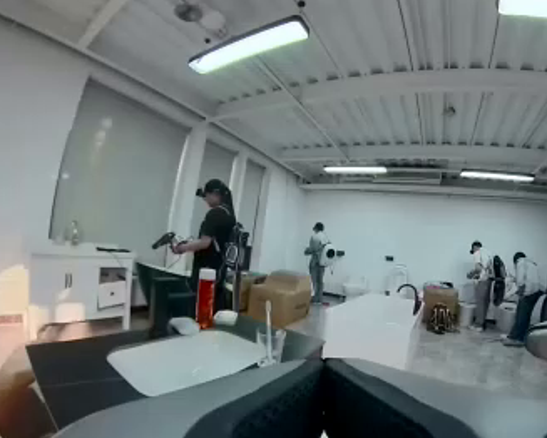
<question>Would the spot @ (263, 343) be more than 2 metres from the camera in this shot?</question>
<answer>nope</answer>
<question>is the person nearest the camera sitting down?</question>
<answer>no, they're standing up.</answer>
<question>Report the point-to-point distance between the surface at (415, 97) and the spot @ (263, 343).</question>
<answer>Looks like 2.90 metres.</answer>
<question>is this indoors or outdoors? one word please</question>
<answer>indoors</answer>
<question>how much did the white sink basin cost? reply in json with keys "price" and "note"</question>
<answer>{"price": null, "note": "can't tell the price from a photo"}</answer>
